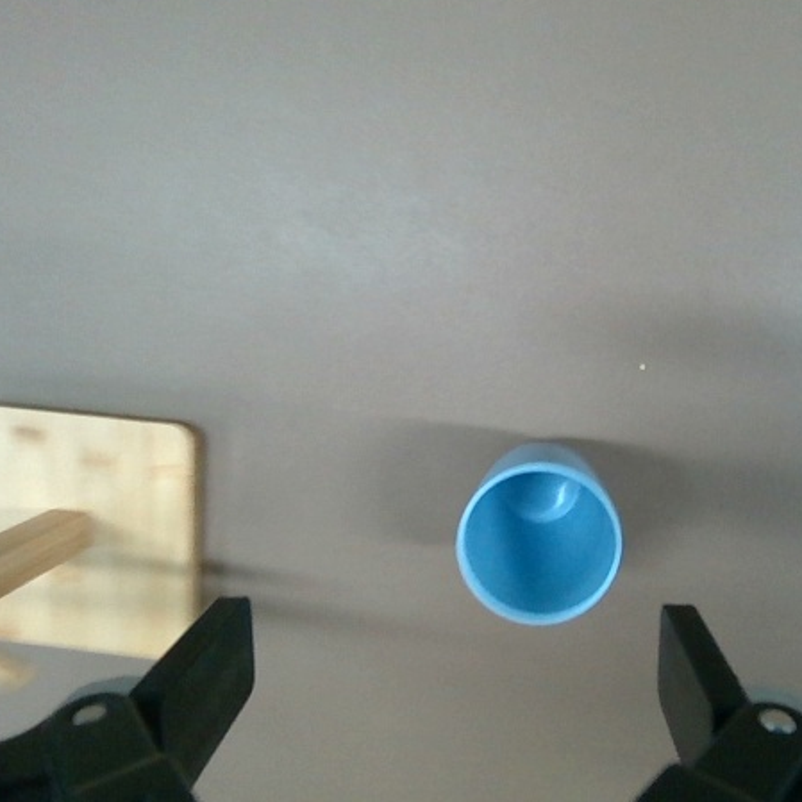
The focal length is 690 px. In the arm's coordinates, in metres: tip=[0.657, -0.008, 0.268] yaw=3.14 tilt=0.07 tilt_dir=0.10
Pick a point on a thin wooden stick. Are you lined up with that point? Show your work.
Thin wooden stick: pixel (6, 561)
Going straight down, the gripper lands at: (508, 458)
Gap right in the image ≈ -0.270 m
Gap up in the image ≈ -0.049 m
Image right, in the arm's axes = (cos(yaw), sin(yaw)) = (cos(3.14), sin(3.14)) = (-1.000, 0.002)
Image up, in the arm's axes = (-sin(yaw), cos(yaw)) = (-0.002, -1.000)
Move = gap right × image right + gap up × image up = -0.270 × (-1.000, 0.002) + (-0.049) × (-0.002, -1.000) = (0.270, 0.048) m
Goal = tip + move = (0.657, -0.008) + (0.270, 0.048) = (0.927, 0.040) m
Distance to move = √(0.270² + 0.048²) = 0.274 m
Lined up (within 0.02 m)? 0.274 ≥ 0.02, so no
